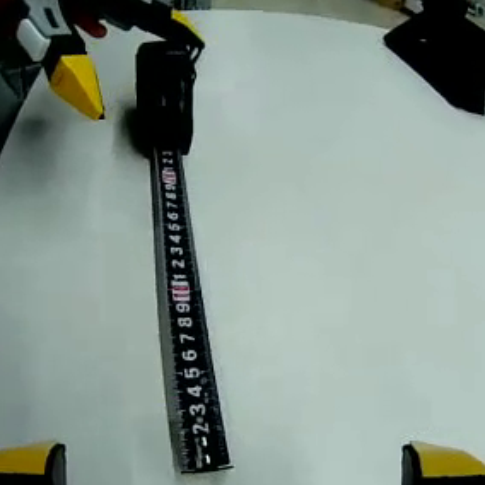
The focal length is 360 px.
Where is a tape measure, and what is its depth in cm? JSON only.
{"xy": [198, 439], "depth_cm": 16.7}
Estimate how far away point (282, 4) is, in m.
2.57
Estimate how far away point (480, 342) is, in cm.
21.6
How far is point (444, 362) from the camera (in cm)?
20.7
